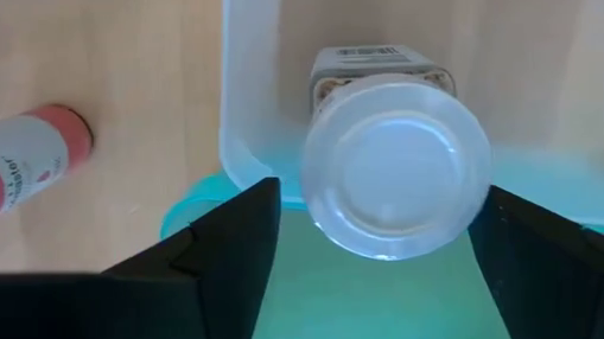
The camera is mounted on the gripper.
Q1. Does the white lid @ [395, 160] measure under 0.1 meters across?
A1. Yes.

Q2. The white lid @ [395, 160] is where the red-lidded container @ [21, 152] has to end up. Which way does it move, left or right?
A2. Right.

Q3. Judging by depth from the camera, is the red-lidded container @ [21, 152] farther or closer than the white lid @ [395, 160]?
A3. Farther.

